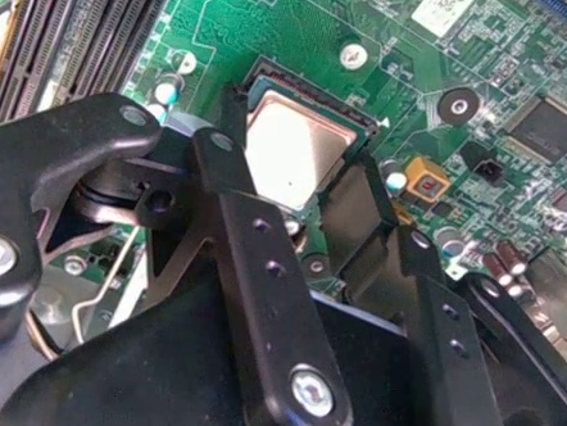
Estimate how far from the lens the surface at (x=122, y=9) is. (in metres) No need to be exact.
0.13
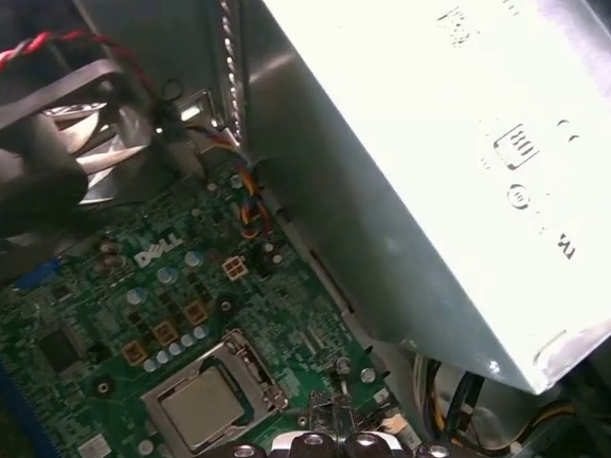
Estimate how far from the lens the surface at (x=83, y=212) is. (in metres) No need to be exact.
0.18
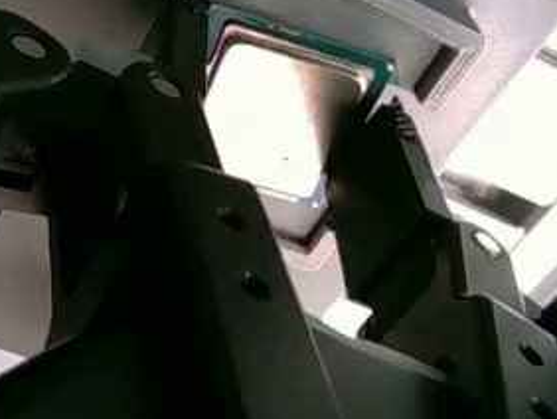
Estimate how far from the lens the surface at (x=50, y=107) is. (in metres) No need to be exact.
0.11
